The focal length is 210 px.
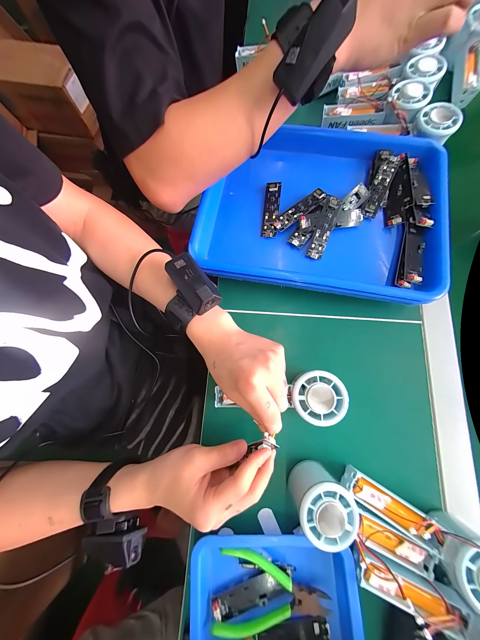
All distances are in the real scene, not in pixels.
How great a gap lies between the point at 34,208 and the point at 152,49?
0.651 feet

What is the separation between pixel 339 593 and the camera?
0.243 meters

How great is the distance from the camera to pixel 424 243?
0.287 meters

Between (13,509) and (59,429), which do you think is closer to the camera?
(13,509)

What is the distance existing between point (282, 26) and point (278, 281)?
25.1cm

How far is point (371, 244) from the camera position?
31.8 cm

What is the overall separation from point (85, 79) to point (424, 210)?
45.3 centimetres

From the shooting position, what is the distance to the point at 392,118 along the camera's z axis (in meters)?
0.332

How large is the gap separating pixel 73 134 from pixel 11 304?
1.172 meters

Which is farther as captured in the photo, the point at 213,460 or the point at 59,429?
the point at 59,429

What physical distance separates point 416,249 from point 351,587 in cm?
40.5

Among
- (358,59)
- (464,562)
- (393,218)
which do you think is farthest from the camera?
(393,218)

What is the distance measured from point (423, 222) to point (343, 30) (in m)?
0.221

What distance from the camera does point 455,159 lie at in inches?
47.85

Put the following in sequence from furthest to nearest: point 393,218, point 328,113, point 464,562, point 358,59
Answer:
1. point 328,113
2. point 393,218
3. point 358,59
4. point 464,562

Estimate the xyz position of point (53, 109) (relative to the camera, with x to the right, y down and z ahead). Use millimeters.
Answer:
(-738, -834, 836)

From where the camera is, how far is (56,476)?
25.9 centimetres

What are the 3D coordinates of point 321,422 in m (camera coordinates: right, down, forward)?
(0.087, 0.110, 0.227)

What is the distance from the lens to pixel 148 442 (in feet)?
1.108

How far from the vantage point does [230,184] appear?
1.090 ft

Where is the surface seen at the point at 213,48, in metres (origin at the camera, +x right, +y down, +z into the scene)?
(-0.041, -0.424, 0.329)

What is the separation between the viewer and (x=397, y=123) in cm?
33.3

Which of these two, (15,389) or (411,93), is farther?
(411,93)
